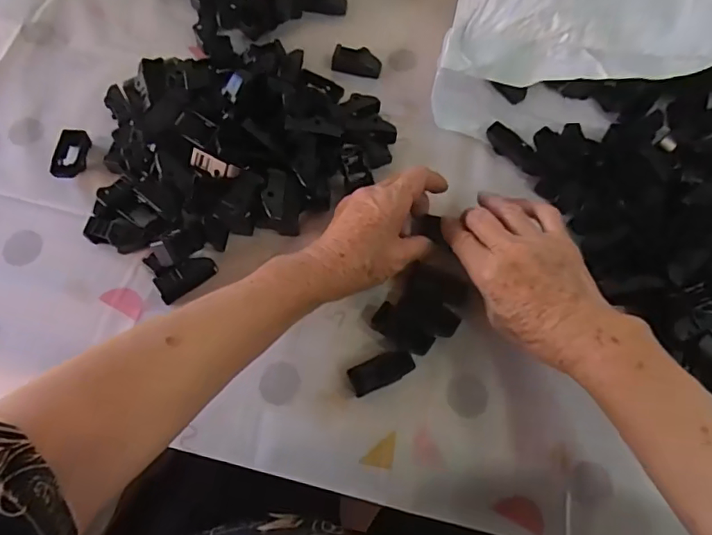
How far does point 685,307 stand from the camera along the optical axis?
41.4 centimetres

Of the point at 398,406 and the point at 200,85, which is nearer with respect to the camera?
the point at 398,406

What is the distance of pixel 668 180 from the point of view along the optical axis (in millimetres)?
461

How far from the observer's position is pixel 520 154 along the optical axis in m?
0.494

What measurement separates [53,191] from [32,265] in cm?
6.9

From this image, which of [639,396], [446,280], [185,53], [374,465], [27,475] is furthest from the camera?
[185,53]

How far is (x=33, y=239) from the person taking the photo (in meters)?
0.441

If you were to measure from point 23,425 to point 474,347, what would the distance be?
30.5cm

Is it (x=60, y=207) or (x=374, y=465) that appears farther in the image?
(x=60, y=207)

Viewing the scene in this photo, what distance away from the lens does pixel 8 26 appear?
51.7 centimetres

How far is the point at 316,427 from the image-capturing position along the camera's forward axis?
400mm

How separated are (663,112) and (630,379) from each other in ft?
1.098

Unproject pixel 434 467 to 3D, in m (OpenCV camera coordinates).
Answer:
(0.059, 0.150, 0.397)

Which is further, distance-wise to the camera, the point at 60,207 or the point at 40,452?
the point at 60,207

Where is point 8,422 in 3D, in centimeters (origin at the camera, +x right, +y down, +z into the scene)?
(-16.4, 7.3, 24.5)

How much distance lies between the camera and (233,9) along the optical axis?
0.517m

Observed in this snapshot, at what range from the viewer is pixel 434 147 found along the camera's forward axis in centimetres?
50.2

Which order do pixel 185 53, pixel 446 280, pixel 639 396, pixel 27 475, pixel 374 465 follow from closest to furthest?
pixel 27 475, pixel 639 396, pixel 374 465, pixel 446 280, pixel 185 53

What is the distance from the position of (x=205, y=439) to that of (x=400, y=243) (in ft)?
0.699

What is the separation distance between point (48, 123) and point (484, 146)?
41.3 centimetres

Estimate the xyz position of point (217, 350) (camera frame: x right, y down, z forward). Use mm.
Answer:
(-85, 51, 322)

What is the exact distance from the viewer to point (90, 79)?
50.4 cm

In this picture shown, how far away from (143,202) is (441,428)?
1.014 feet
